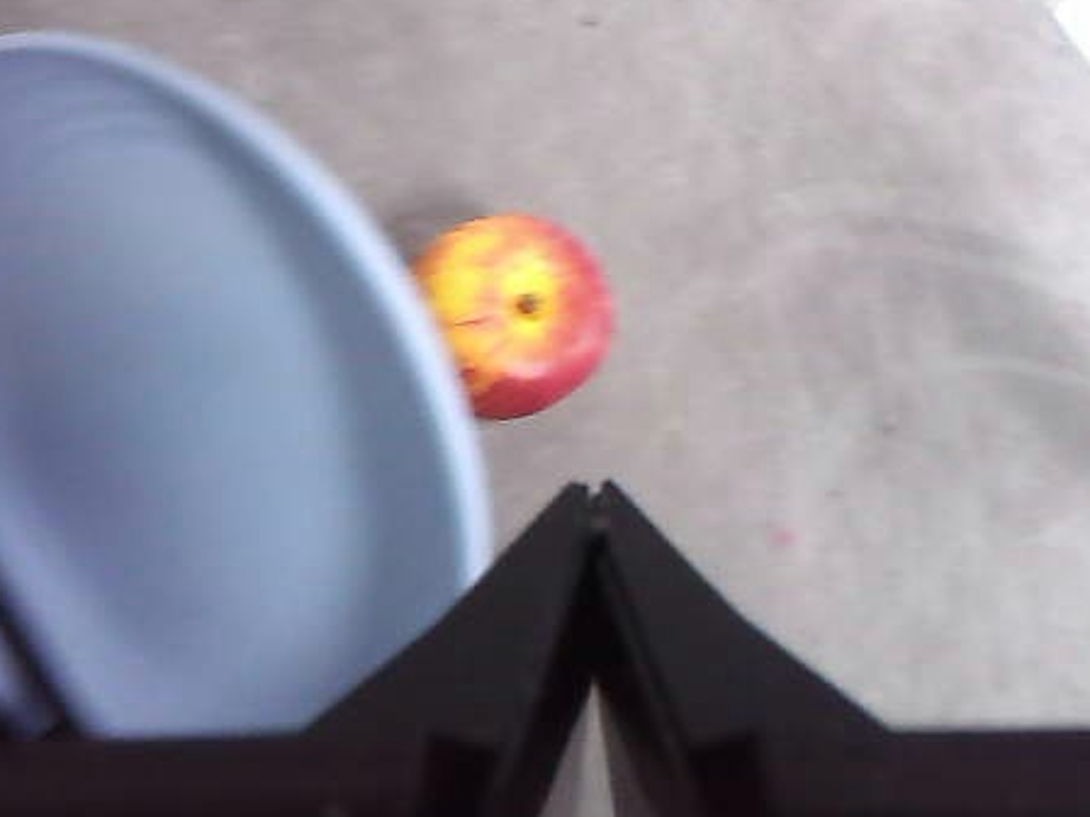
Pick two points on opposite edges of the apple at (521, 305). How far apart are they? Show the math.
Actual size ≈ 7.1 cm
Edges: (484, 219), (562, 397)
Size in the image = √((562 - 484)² + (397 - 219)²) = 194 px
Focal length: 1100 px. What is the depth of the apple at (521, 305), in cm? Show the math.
Distance = focal length × actual size / size in the image = 1100 × 7.1 / 194 = 40.3 cm
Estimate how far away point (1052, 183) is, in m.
0.681
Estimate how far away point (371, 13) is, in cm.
48.8
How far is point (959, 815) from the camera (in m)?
0.052
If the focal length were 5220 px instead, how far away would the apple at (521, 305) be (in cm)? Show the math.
Distance = focal length × actual size / size in the image = 5220 × 7.1 / 194 = 191.0 cm
